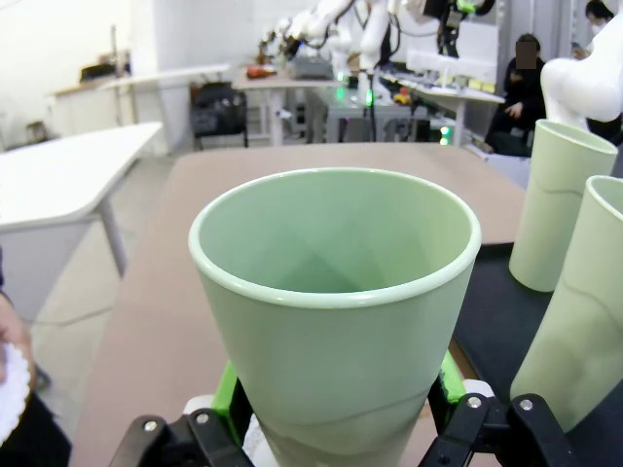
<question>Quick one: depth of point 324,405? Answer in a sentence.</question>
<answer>I'd estimate 3.1 inches.</answer>
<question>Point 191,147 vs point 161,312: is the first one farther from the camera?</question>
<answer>yes</answer>
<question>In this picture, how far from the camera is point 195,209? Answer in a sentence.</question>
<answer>It's 17.9 inches away.</answer>
